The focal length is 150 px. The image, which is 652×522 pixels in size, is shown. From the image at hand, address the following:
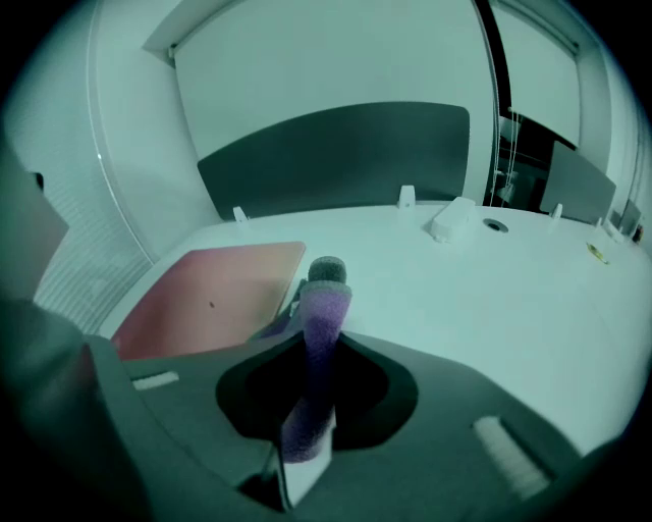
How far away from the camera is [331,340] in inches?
3.42

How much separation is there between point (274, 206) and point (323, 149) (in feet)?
0.77

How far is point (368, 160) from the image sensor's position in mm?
336

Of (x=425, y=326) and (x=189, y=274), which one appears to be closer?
(x=425, y=326)

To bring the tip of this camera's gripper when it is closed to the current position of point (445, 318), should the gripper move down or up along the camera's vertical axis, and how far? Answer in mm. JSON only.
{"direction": "down", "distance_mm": 25}

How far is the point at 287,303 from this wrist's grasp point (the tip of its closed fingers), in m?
0.13

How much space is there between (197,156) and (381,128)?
35.19 inches

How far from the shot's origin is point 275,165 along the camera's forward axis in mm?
387

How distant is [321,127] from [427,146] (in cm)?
25.6

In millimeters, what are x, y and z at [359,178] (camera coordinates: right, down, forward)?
(91, -203, 370)

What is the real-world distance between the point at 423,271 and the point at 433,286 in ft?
0.11

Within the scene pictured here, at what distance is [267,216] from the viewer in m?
0.51

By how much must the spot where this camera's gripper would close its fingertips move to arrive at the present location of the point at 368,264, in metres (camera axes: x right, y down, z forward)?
(0.083, -0.040, 0.153)

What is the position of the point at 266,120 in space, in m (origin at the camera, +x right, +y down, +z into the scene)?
(-0.221, -0.525, 0.460)

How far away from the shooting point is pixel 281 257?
1.040 ft

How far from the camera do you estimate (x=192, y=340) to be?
0.634 ft

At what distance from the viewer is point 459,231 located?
0.24m

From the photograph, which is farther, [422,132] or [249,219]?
[249,219]

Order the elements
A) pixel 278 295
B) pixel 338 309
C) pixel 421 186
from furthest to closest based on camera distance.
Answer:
pixel 421 186
pixel 278 295
pixel 338 309

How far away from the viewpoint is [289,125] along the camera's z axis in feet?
1.03

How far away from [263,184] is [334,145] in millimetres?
239

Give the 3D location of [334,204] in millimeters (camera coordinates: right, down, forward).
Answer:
(31, -152, 431)

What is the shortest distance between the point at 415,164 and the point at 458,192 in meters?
0.15

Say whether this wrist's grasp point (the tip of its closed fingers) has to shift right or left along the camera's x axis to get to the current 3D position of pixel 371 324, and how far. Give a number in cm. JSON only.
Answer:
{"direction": "right", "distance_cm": 6.5}

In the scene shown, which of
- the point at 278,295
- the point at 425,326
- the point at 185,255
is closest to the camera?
the point at 425,326

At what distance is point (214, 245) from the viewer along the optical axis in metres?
0.44
